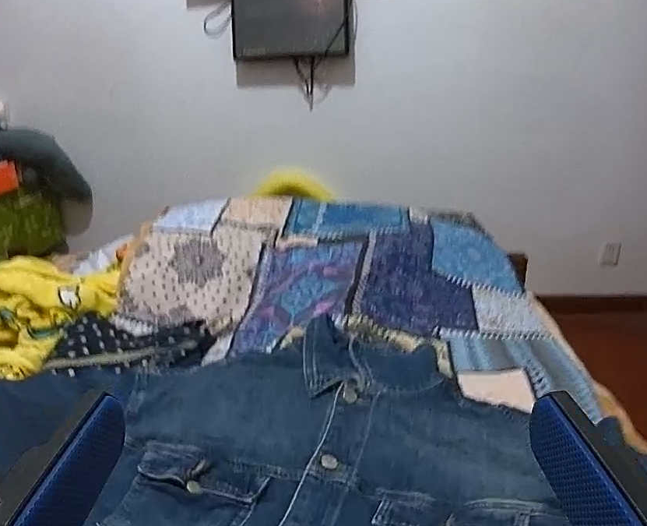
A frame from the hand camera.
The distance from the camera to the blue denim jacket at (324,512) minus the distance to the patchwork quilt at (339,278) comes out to -0.424 meters.
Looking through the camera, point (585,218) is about 1.628 meters away.
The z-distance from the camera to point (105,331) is 0.663 meters.
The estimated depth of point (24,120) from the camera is 1.708 meters.
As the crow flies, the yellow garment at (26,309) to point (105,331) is 0.144 meters.
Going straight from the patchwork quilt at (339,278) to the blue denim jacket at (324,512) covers 0.463 meters.
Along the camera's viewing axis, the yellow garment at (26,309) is 0.651 meters out.
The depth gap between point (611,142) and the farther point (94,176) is 0.273 meters.
